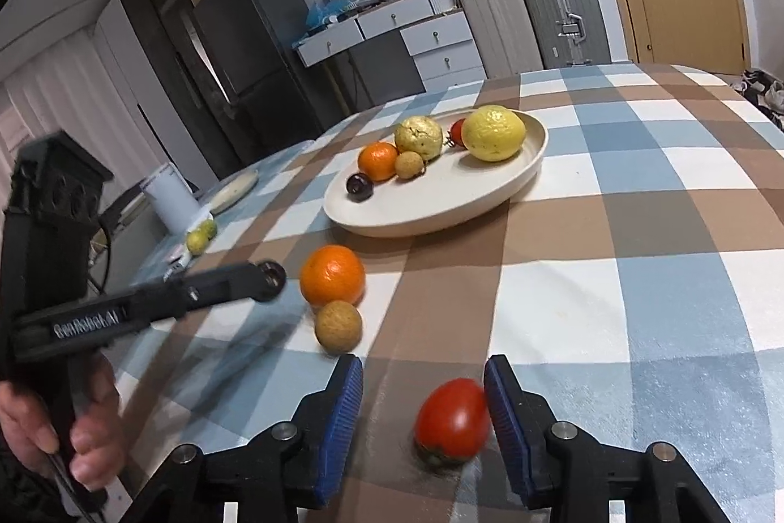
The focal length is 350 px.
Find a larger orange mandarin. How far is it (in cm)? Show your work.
Location: (332, 273)
Edge pixels: (300, 277), (365, 272)
Apparent span = sqrt((365 - 300)^2 + (277 - 272)^2) = 65 px
Real span: about 4.1 cm
Depth = focal length * real span / apparent span = 350 * 4.1 / 65 = 22.1 cm
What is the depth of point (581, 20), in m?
1.251
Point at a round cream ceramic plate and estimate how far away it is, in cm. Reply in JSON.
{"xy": [244, 181], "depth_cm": 95.0}
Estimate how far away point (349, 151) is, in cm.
47.6
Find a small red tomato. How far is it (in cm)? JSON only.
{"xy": [452, 429], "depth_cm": 11.4}
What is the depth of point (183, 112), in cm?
225.4
